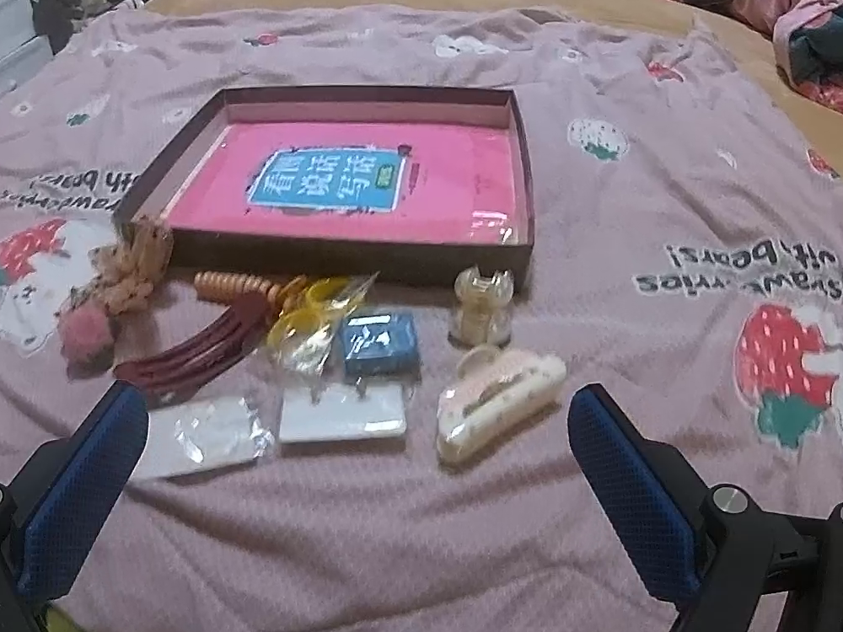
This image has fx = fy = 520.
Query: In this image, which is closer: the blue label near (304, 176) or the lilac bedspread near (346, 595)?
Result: The lilac bedspread.
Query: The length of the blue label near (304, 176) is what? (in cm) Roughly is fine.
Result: 12 centimetres.
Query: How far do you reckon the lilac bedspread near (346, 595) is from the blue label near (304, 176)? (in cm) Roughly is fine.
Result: 33 centimetres.
